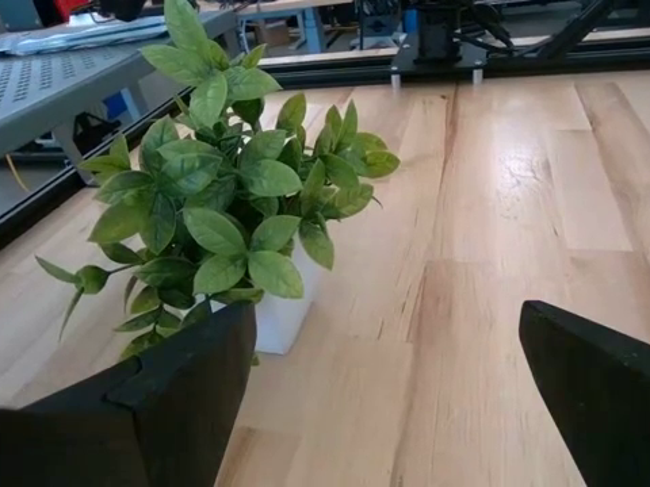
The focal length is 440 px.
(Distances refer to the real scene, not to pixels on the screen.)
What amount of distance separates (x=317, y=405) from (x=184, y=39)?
178 millimetres

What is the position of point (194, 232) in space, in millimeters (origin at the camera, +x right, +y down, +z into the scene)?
(-49, -4, 169)

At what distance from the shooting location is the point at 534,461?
18.6 cm

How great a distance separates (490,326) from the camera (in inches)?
9.77

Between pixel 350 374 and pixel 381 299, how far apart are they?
5.8 cm

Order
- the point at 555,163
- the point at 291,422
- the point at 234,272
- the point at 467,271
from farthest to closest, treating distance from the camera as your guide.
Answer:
the point at 555,163 → the point at 467,271 → the point at 291,422 → the point at 234,272

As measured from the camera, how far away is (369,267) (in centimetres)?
30.9

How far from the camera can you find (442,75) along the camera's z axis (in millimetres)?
568

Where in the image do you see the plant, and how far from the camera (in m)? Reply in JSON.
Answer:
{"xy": [220, 215], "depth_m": 0.172}

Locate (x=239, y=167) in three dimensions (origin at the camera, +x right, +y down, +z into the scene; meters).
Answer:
(-0.034, -0.030, 0.176)

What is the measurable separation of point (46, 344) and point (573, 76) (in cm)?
60.8

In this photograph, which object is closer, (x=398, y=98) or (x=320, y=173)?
(x=320, y=173)

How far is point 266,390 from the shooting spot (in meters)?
0.242

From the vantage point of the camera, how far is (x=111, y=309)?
0.321m

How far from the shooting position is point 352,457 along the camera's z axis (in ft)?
0.666

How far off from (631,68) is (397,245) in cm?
42.9

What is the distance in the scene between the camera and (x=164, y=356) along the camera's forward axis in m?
0.075

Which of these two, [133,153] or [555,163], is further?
[133,153]
